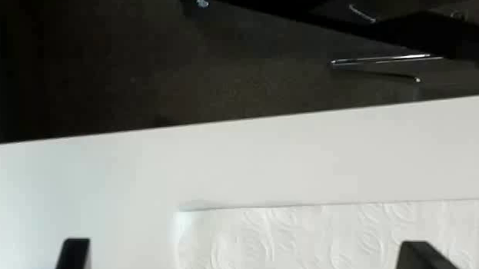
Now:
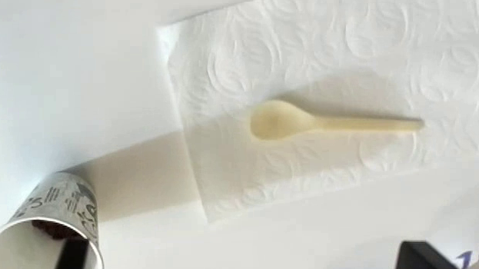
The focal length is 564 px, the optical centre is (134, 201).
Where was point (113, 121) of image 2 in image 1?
out of view
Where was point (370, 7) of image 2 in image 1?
[354, 235]
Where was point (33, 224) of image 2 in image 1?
out of view
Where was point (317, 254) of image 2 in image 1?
out of view
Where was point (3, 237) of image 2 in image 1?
out of view
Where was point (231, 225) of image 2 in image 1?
out of view
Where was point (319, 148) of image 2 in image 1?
out of view
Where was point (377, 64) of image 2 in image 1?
out of view
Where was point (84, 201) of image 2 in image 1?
out of view
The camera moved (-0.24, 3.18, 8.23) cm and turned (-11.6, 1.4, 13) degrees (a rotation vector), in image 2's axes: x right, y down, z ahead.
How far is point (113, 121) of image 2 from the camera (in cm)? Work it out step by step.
In image 1: out of view, so can't triangulate
Estimated depth ≈ 48.3 cm
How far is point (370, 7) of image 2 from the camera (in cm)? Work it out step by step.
In image 1: (354, 235)
Lens distortion: small
Without the rotation = (354, 235) rotated by (11.6, -1.4, -13) degrees = (331, 72)
Shift in y = 72 - 7 = 65 px
Pixels from centre = 72 - 201 = -129 px
Depth = (focal length * move down - pixels from centre * move ahead) / shift = (564 * 3.18 - (-129) * 8.23) / 65 = (1793.52 - (-1061.67)) / 65 = 2855.19 / 65 = 43.9 cm
